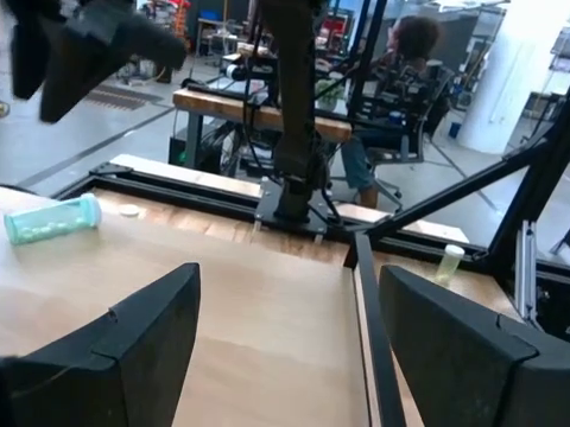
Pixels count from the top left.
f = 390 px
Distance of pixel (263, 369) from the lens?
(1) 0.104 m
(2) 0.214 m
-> 2
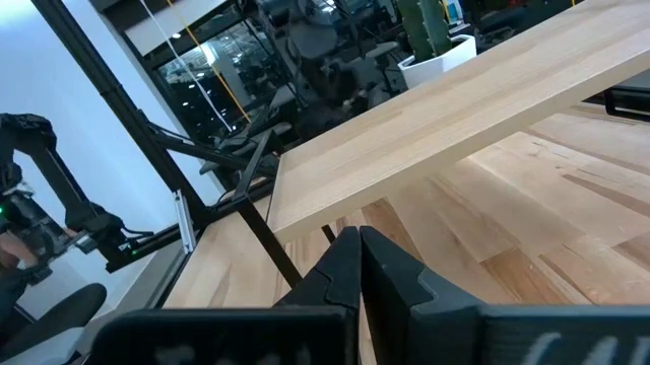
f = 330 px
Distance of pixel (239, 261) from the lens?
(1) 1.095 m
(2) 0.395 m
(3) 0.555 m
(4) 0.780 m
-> 3
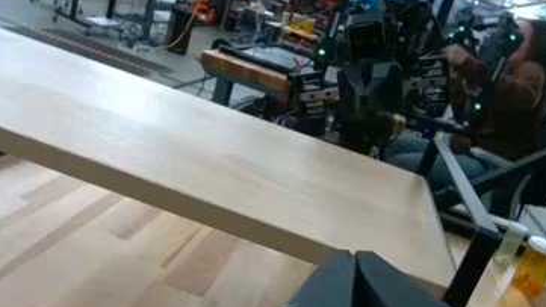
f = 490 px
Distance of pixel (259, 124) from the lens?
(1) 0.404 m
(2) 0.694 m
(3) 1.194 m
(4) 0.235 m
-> 1
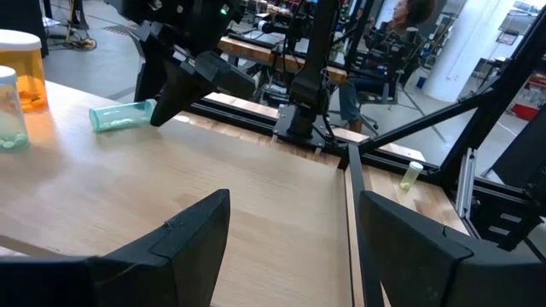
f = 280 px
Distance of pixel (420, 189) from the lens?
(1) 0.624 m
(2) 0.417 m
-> 1
